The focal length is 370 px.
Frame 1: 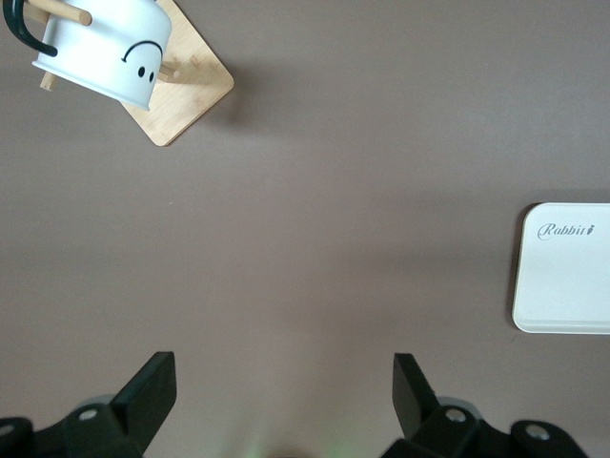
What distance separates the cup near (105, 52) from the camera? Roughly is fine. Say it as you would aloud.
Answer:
two hundred ninety-three millimetres
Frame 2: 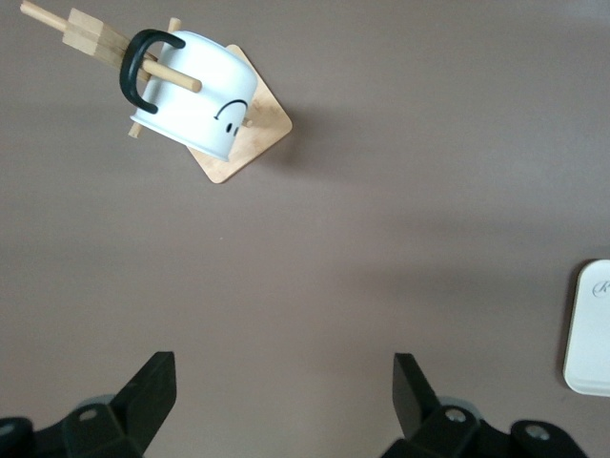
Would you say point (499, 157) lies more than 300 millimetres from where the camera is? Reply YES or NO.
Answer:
YES
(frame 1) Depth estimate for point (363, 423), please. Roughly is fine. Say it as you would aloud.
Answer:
six hundred seventy-four millimetres
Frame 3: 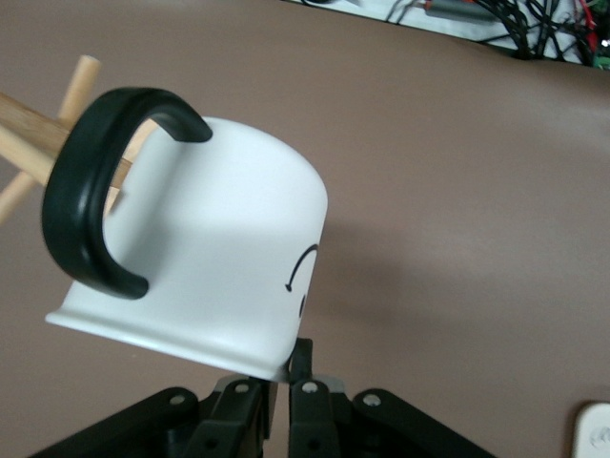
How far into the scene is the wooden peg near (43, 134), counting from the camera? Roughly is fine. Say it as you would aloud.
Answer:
one hundred fifty-eight millimetres
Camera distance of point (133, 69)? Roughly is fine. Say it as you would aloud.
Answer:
four hundred forty-five millimetres
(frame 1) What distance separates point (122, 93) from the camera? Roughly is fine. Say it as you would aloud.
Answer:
three hundred twelve millimetres
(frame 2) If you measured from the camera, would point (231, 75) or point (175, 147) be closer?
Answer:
point (231, 75)
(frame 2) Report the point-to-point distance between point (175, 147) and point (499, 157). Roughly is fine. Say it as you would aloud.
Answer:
five hundred seventeen millimetres
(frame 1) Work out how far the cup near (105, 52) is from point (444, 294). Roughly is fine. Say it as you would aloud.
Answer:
five hundred sixty-nine millimetres
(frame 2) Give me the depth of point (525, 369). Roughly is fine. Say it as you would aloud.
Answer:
six hundred four millimetres
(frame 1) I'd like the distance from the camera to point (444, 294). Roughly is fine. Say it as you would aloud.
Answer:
six hundred twenty-two millimetres
